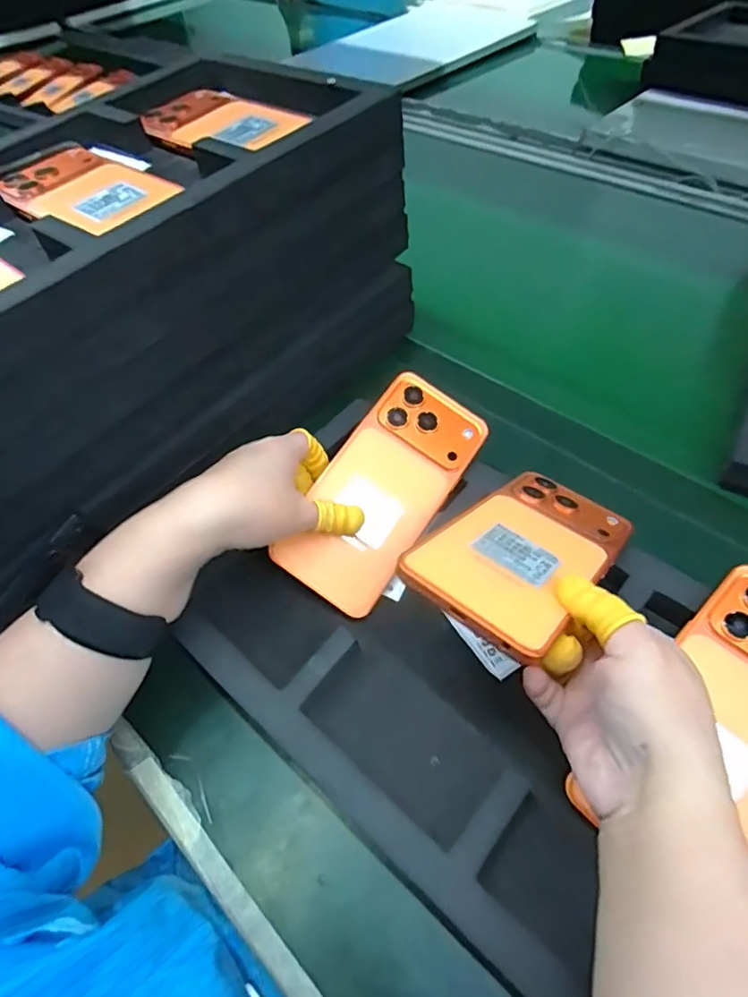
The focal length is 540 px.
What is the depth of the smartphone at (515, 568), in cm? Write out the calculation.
Edge pixels: (568, 488), (469, 628)
Real size across the line of sight ~ 9.2 cm
Apparent size = sqrt((568 - 469)**2 + (628 - 488)**2) = 171 px
Distance from the camera = focal length * real size / apparent size = 540 * 9.2 / 171 = 29.1 cm
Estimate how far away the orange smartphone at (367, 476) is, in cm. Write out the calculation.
Edge pixels: (446, 396), (312, 591)
Real size across the line of sight ~ 15.8 cm
Apparent size = sqrt((446 - 312)**2 + (591 - 396)**2) = 237 px
Distance from the camera = focal length * real size / apparent size = 540 * 15.8 / 237 = 36.0 cm
